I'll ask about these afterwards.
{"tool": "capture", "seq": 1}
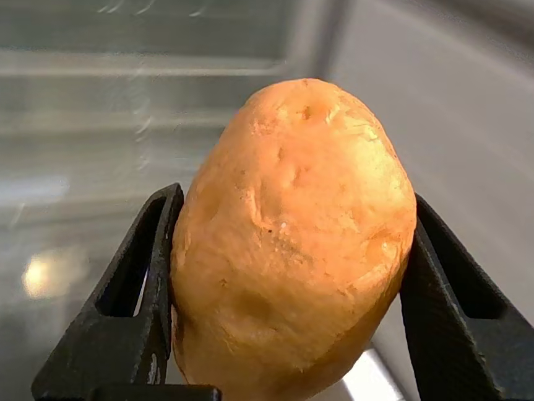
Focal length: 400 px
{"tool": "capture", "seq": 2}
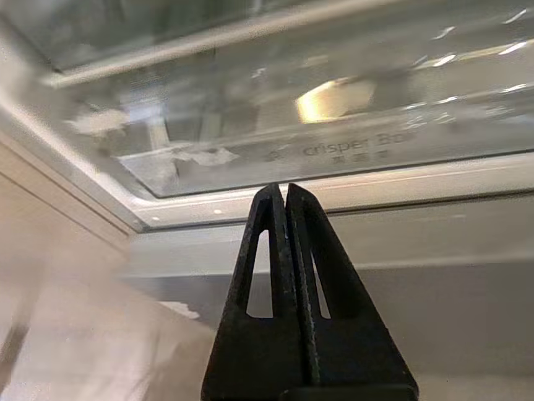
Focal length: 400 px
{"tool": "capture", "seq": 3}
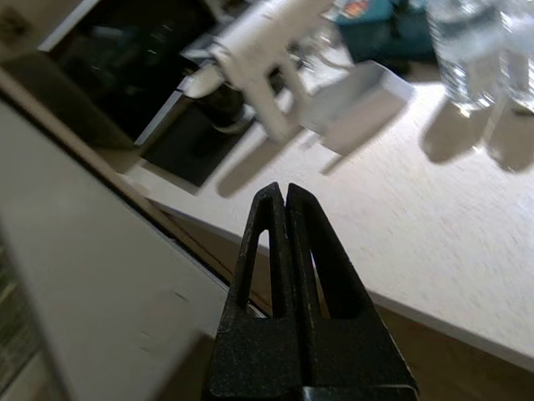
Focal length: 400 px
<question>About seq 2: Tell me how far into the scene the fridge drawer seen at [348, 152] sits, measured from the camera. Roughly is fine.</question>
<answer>Approx. 379 millimeters</answer>
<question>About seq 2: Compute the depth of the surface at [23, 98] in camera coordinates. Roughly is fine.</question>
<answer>Approx. 342 millimeters</answer>
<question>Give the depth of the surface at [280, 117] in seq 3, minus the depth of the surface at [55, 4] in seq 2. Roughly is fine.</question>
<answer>434 millimeters</answer>
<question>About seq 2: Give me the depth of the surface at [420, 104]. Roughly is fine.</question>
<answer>Approx. 331 millimeters</answer>
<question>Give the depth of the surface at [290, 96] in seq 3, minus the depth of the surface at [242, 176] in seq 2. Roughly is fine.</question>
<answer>327 millimeters</answer>
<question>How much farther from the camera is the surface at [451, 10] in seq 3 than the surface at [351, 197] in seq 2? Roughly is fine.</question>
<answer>77 millimeters</answer>
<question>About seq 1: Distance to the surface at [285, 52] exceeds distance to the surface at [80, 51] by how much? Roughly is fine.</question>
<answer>Approx. 76 millimeters</answer>
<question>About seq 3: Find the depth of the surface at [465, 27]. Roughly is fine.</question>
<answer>Approx. 484 millimeters</answer>
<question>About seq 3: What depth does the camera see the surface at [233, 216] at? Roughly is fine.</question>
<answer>Approx. 655 millimeters</answer>
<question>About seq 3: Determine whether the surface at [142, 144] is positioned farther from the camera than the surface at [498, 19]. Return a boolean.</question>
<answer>True</answer>
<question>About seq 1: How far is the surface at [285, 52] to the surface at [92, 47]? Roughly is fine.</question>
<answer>Approx. 239 millimeters</answer>
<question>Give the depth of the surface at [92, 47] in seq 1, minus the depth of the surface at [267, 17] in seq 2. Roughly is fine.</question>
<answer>183 millimeters</answer>
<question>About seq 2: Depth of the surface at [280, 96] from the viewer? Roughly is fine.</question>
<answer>Approx. 331 millimeters</answer>
